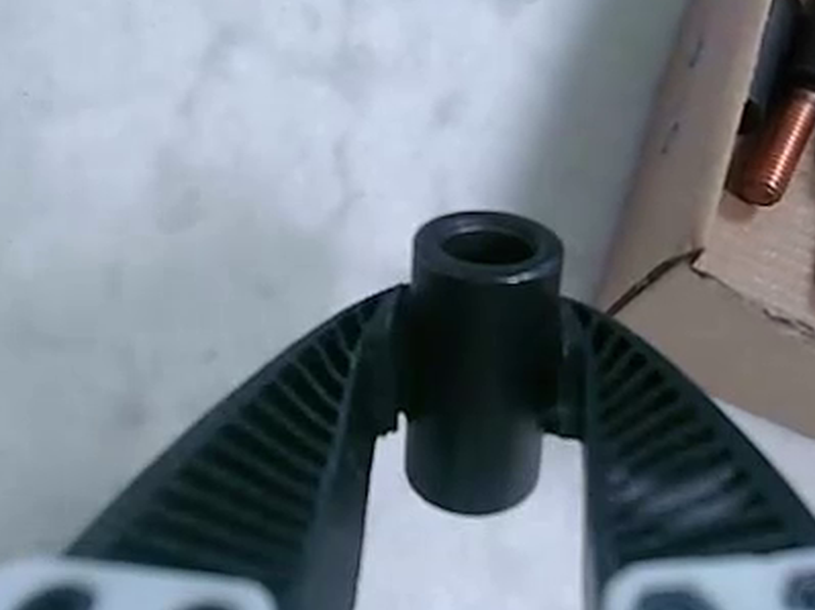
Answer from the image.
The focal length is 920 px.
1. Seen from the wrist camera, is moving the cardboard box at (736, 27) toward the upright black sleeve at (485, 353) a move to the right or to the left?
left
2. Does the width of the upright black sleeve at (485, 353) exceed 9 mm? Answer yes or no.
yes
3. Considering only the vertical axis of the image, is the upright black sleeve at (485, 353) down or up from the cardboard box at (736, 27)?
down
